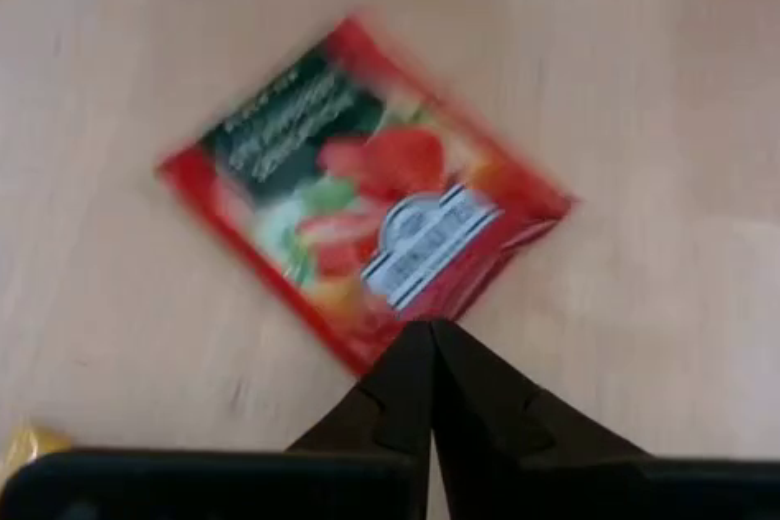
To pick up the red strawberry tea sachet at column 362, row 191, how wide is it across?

~7.5 centimetres

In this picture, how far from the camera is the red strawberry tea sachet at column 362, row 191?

~12.8 centimetres

